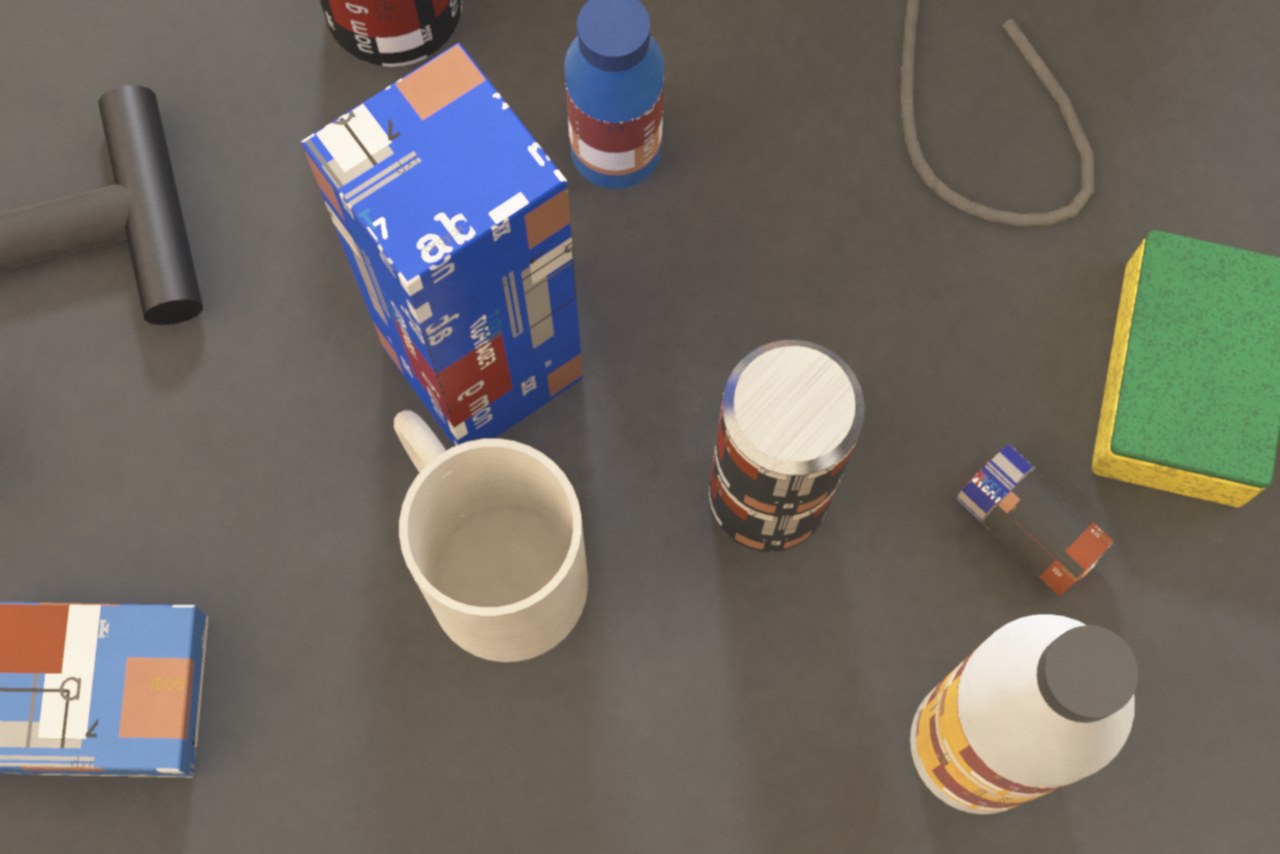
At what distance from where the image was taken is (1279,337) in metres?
0.761

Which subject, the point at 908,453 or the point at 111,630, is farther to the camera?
the point at 908,453

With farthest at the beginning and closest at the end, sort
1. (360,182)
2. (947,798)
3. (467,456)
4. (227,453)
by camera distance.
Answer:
(227,453) → (947,798) → (467,456) → (360,182)

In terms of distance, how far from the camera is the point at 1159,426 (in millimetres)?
749

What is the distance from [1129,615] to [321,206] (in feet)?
1.347

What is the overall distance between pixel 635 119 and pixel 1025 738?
1.044ft

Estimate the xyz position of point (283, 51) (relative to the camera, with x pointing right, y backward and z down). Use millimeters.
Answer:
(-171, -843, -181)

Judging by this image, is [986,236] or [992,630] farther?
[986,236]

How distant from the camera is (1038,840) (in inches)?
28.94

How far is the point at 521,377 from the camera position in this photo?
73.8cm

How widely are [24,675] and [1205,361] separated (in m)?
0.518

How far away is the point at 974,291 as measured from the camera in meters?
0.808

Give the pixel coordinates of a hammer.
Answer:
(120, 213)

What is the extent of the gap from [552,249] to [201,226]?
249 mm

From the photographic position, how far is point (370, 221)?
0.590 metres

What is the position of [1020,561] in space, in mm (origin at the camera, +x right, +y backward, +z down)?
(167, -771, 59)

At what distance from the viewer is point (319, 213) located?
818mm

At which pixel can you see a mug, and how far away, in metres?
(493, 543), 0.768 metres

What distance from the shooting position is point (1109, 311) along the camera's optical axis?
0.805 meters
